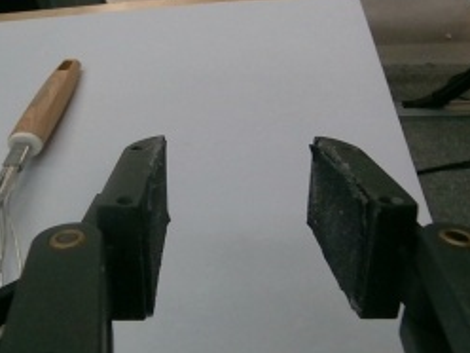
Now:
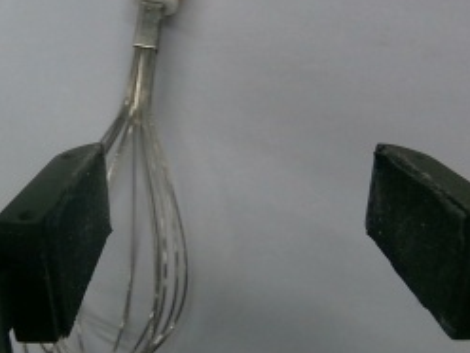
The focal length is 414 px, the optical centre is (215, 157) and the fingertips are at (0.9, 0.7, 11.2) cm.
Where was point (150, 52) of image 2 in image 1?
[16, 168]
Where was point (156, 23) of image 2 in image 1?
[23, 154]
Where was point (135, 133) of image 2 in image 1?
out of view
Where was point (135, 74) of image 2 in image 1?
[0, 182]
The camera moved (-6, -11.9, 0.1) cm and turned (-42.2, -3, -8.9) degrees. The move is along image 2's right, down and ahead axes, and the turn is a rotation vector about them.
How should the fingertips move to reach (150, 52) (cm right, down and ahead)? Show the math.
Match in image 1: (16, 168)
Lens distortion: small
Corrected for the turn = (16, 168) rotated by (42.2, 3, 8.9) degrees = (9, -239)
Shift in y = -239 - 52 = -291 px
Pixels from centre = -239 - 157 = -396 px
Depth = (focal length · move down - pixels from centre · move ahead) / shift = (414 · (-11.9) - (-396) · 0.1) / (-291) = (-4926.6 - (-39.6)) / (-291) = -4887 / (-291) = 16.8 cm
Right of the camera = (x - centre x) · depth / focal length = (150 - 215) · 16.8 / 414 = -2.6 cm
Down from the camera = (y - centre y) · depth / focal length = (52 - 157) · 16.8 / 414 = -4.3 cm
Offset = (right, down, depth) - fingertips = (-2.6, -4.3, 16.8) - (0.9, 0.7, 11.2) = (-3.5, -5.0, 5.6) cm
If I closed now, would that point be between the fingertips? no
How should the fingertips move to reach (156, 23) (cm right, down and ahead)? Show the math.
Match in image 1: (23, 154)
Lens distortion: small
Corrected for the turn = (23, 154) rotated by (42.2, 3, 8.9) degrees = (14, -264)
Shift in y = -264 - 23 = -287 px
Pixels from centre = -264 - 157 = -421 px
Depth = (focal length · move down - pixels from centre · move ahead) / shift = (414 · (-11.9) - (-421) · 0.1) / (-287) = (-4926.6 - (-42.1)) / (-287) = -4884.5 / (-287) = 17.0 cm
Right of the camera = (x - centre x) · depth / focal length = (156 - 215) · 17.0 / 414 = -2.4 cm
Down from the camera = (y - centre y) · depth / focal length = (23 - 157) · 17.0 / 414 = -5.5 cm
Offset = (right, down, depth) - fingertips = (-2.4, -5.5, 17.0) - (0.9, 0.7, 11.2) = (-3.3, -6.2, 5.8) cm
If I closed now, would that point be between the fingertips? no
